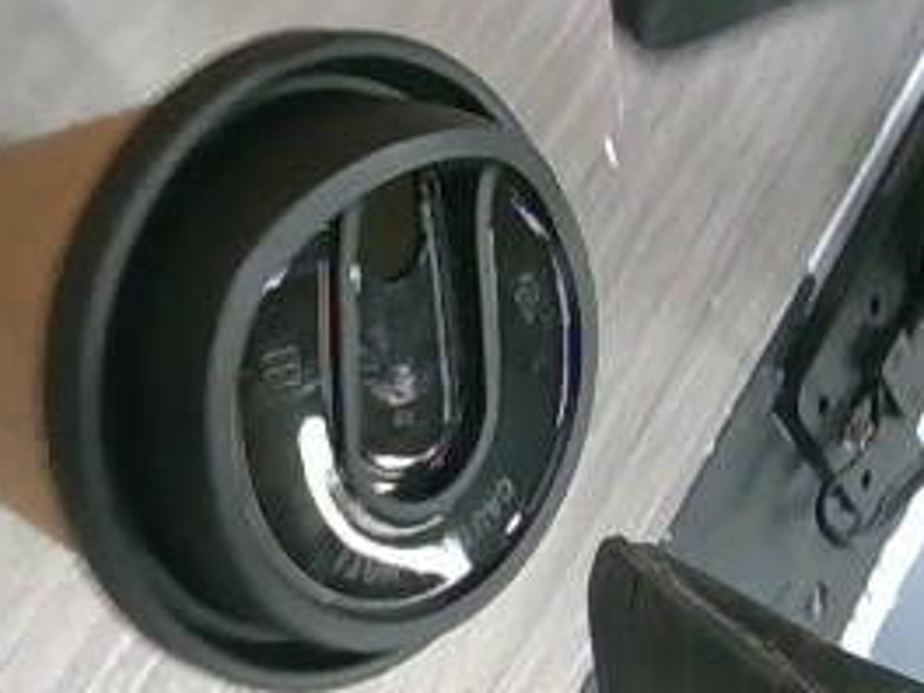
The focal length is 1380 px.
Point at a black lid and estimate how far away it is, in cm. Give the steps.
Pixel: (323, 334)
Endpoints: (320, 36), (320, 684)
Apparent size = 684 - 36 = 648 px
True size ~ 8.5 cm
Distance from the camera = focal length * true size / apparent size = 1380 * 8.5 / 648 = 18.1 cm
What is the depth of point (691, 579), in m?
0.125
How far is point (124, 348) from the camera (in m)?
0.162
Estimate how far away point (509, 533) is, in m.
0.187
